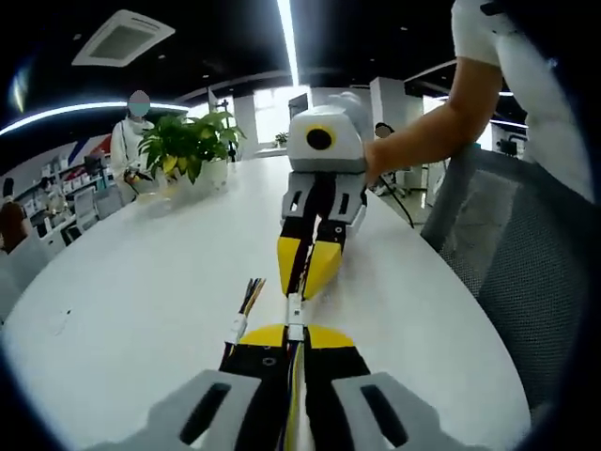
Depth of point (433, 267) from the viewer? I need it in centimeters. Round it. Roughly 21 centimeters.
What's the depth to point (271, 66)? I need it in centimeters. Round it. Somewhere near 337 centimeters.
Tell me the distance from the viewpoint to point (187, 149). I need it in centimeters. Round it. About 50 centimeters from the camera.
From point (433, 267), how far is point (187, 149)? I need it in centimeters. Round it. About 66 centimeters, straight-line.
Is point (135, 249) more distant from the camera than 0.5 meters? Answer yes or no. no
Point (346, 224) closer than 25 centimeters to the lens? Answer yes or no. yes
